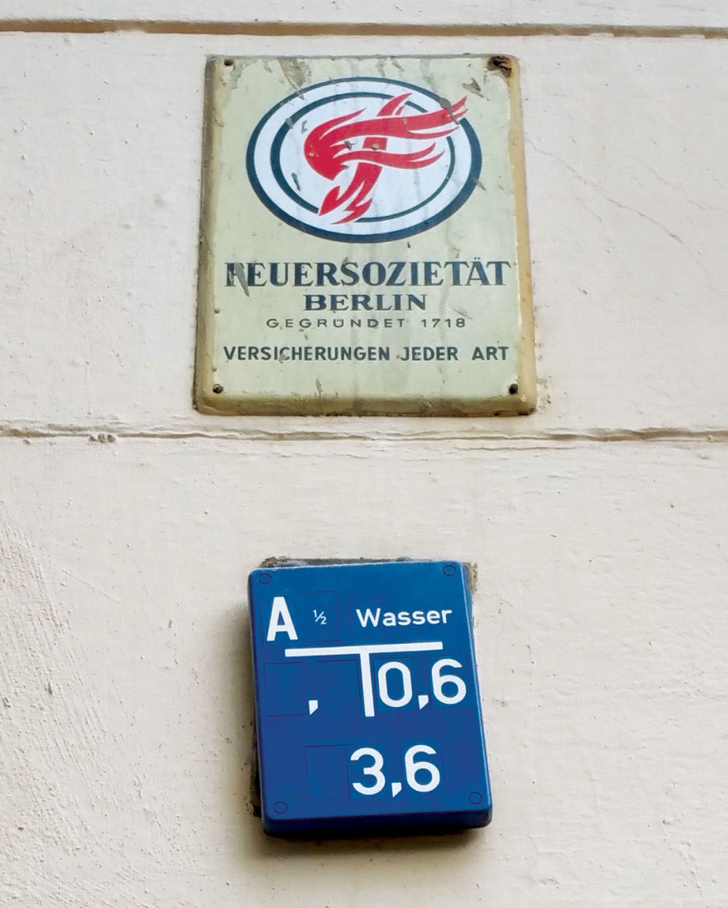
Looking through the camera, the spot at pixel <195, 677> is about 99 centimeters away.
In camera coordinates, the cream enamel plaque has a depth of 111 centimeters.
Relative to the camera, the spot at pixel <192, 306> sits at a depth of 110 centimeters.
